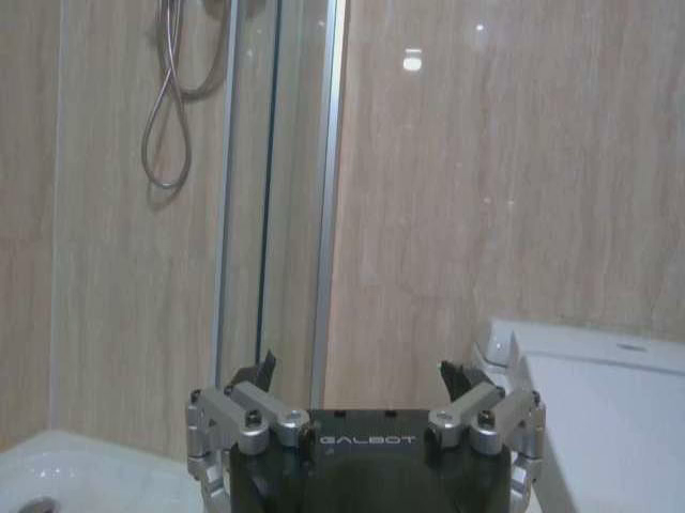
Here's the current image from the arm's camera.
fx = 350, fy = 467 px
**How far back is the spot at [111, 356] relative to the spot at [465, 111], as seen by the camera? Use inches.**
6.0 inches

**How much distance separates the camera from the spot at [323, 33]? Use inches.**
34.8 inches

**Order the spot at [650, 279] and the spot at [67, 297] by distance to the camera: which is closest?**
The spot at [650, 279]

